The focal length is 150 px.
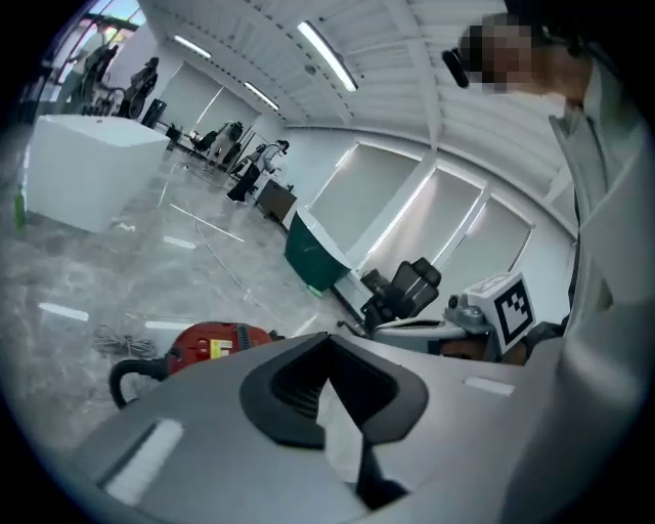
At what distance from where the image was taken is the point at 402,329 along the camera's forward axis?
158 millimetres

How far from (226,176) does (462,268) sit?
641.8cm

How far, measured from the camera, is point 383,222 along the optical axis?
7.271 ft

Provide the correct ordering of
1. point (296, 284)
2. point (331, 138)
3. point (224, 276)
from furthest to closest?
1. point (331, 138)
2. point (296, 284)
3. point (224, 276)

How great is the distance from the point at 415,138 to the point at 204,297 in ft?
10.987

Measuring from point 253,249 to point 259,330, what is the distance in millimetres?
1556

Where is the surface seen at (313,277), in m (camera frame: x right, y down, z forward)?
(-0.176, 0.231, 1.985)

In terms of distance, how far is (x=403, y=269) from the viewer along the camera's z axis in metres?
1.535

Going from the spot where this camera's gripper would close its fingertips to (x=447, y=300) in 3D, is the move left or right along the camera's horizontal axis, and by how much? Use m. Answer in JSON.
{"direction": "right", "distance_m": 1.548}

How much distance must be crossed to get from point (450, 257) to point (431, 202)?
0.860 m

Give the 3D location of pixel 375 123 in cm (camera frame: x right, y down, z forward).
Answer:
(92.8, -265.9, 232.7)

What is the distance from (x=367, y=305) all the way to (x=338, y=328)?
1.572 feet

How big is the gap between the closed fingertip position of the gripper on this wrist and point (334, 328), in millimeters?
1613

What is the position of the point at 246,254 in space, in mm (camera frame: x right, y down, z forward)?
(-899, -65, 1593)

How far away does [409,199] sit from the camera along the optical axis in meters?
2.066

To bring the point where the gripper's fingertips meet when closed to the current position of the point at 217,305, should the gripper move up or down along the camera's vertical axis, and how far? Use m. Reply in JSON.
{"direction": "down", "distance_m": 0.242}

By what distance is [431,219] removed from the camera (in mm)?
1922

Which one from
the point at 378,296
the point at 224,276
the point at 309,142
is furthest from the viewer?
the point at 309,142

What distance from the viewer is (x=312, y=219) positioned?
2561 millimetres

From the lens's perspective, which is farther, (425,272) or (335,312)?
(335,312)

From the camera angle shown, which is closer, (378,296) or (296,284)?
(378,296)

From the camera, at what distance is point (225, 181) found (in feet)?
11.809

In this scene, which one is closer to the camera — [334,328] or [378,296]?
[378,296]

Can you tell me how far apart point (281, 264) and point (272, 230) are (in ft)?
3.915

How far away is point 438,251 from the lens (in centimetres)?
181.5

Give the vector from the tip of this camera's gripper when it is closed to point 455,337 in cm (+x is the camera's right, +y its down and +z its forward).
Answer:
(12.6, 2.7, 1.3)

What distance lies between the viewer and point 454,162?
5.465ft
